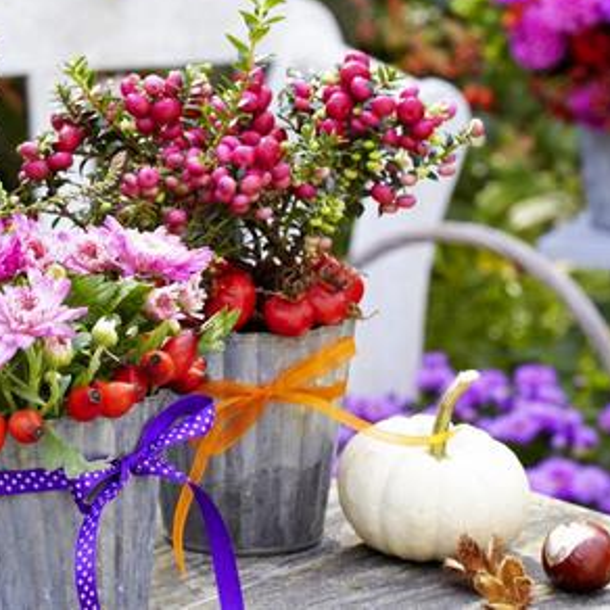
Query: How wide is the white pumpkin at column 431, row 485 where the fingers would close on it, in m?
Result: Maybe 0.081 metres.
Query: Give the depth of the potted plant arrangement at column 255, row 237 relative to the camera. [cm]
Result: The depth is 112.8 centimetres.
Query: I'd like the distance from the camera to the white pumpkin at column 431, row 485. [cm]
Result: 112.6 centimetres or so.
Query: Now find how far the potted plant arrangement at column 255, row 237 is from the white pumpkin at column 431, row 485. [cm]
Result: I'd say 12.8 centimetres.
